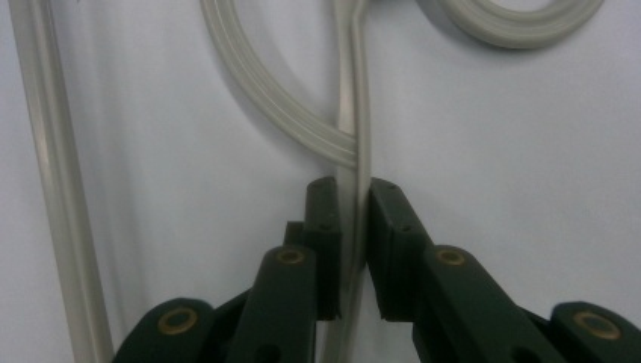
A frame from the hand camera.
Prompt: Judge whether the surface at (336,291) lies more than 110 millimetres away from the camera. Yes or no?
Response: No

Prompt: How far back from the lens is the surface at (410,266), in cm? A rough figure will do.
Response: 7 centimetres

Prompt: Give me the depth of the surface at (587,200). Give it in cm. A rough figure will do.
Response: 11 centimetres

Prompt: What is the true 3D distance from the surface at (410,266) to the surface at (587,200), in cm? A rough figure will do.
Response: 8 centimetres

